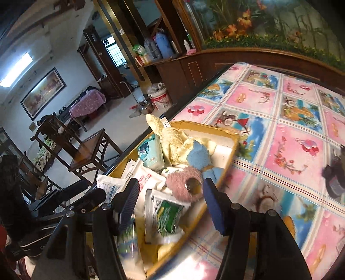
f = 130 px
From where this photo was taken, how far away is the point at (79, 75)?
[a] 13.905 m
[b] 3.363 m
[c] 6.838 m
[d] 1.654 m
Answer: b
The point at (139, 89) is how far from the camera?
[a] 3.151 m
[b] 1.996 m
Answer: a
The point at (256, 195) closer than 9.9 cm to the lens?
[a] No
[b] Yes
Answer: a
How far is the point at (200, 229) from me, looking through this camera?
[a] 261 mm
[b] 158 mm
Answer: b
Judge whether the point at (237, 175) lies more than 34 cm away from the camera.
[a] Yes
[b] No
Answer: b
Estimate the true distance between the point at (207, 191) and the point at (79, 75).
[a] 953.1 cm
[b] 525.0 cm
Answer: b
